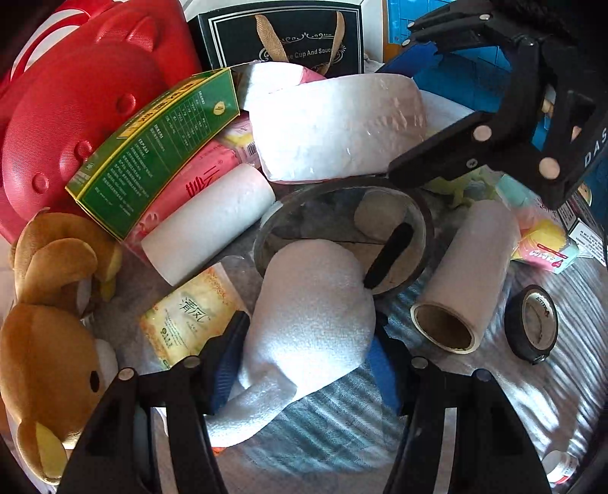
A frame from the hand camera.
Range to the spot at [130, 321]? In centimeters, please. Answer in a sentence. The depth of the spot at [130, 321] is 14.8 cm.
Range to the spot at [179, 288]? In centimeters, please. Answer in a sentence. The depth of the spot at [179, 288] is 13.6 cm.
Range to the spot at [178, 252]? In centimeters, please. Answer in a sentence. The depth of the spot at [178, 252] is 14.4 cm.
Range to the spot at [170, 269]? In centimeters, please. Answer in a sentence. The depth of the spot at [170, 269] is 14.1 cm.
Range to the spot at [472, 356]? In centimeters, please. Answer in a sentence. The depth of the spot at [472, 356] is 11.0 cm.
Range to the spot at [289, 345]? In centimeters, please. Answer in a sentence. The depth of the spot at [289, 345] is 8.3 cm.
